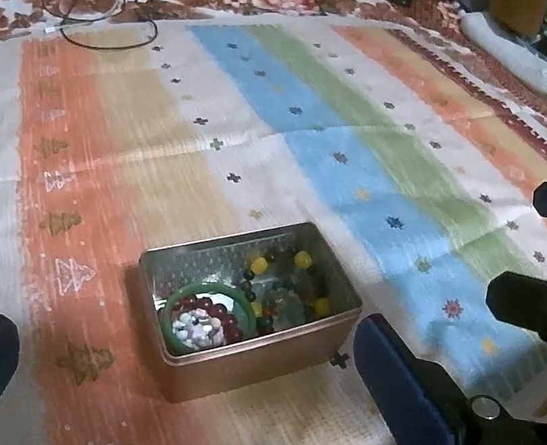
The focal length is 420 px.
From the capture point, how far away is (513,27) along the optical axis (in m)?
0.963

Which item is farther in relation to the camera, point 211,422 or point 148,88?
point 148,88

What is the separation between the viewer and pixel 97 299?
30.9cm

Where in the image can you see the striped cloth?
(110, 136)

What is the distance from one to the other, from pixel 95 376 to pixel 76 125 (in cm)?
32.9

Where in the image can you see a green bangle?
(209, 309)

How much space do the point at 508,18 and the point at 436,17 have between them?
22.9cm

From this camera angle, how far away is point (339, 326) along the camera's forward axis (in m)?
0.281

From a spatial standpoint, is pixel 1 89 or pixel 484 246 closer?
pixel 484 246

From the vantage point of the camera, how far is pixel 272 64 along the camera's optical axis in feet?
2.212

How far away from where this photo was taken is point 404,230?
0.442 metres

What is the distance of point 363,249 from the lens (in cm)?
40.9

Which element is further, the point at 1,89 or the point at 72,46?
the point at 72,46

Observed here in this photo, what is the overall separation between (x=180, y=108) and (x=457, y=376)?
0.454m

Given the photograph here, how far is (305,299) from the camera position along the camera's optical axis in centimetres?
34.3

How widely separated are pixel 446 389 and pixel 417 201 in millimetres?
430

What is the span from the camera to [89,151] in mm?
437

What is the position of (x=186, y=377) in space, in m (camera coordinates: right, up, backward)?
(-0.051, -0.098, -0.246)

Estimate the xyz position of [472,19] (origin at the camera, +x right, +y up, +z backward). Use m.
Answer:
(0.630, 0.583, -1.049)
